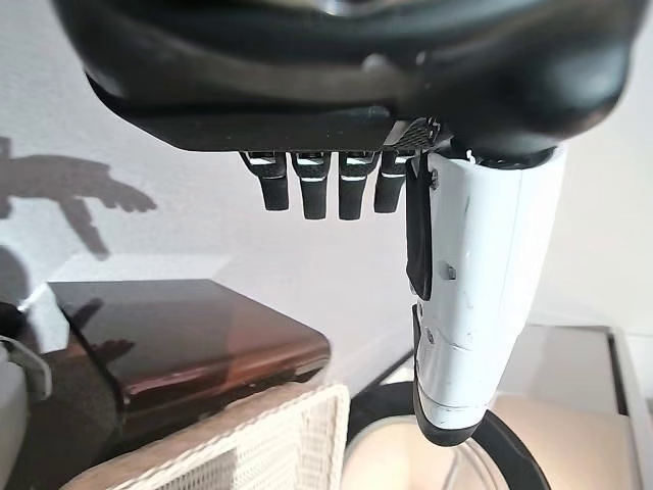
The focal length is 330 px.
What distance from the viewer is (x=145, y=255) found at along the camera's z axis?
23.01 inches

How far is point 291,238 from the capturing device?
816 mm

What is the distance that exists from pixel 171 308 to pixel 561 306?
138.4 centimetres

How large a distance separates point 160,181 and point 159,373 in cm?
38.3

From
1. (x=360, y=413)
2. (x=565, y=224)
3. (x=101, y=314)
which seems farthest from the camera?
(x=565, y=224)

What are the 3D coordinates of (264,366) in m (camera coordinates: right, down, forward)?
(-0.084, 0.153, 0.399)

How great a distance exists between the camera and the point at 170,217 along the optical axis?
60.5cm

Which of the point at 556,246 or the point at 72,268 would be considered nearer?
the point at 72,268

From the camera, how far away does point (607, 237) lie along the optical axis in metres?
1.148

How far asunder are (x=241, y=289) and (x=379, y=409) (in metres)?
0.377

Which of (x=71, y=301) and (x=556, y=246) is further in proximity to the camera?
(x=556, y=246)

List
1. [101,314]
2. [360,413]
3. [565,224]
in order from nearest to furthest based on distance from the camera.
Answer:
[101,314] < [360,413] < [565,224]

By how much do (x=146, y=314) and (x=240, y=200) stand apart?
0.323 metres

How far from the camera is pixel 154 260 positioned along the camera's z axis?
596mm

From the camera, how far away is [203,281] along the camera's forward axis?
65.3 centimetres

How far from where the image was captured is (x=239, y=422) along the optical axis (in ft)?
1.041

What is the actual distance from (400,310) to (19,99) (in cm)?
114.9

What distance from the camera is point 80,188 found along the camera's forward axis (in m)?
0.504

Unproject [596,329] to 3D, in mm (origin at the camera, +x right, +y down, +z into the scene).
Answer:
(981, 333, 1224)

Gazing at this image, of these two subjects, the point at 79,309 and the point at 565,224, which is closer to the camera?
the point at 79,309

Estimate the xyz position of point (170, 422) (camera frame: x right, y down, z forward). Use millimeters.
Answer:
(-152, 170, 308)

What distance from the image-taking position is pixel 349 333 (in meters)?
1.037

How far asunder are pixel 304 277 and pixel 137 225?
415 mm
